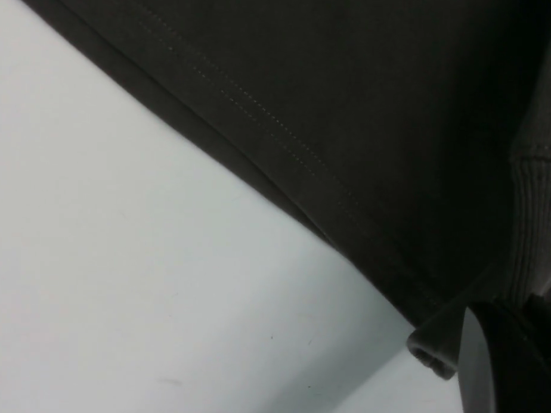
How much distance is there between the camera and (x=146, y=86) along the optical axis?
245 mm

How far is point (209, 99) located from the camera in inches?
9.63

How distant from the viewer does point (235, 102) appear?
0.25m

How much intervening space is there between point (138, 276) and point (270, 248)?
65mm

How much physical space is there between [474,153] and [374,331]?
0.10 metres

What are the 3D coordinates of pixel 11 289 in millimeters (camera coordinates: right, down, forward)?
(-127, 40, 269)

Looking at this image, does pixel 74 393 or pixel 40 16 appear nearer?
pixel 40 16

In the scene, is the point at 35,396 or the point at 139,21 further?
the point at 35,396

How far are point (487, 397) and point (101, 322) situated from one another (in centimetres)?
21.6

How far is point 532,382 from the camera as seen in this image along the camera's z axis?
8.5cm

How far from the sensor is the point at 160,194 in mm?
256

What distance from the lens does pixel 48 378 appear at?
278mm

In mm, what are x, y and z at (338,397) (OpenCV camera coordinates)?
(32, 99, 275)

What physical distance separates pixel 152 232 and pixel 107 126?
5.3cm

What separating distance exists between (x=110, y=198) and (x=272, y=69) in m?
0.10

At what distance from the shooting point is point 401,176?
0.25 meters

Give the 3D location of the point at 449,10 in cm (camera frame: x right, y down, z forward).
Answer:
(7.7, -8.6, 23.4)

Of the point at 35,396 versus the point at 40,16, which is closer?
the point at 40,16

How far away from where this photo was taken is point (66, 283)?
267 mm

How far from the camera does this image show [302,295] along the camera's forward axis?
0.26 m

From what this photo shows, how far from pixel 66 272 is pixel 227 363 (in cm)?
9.0
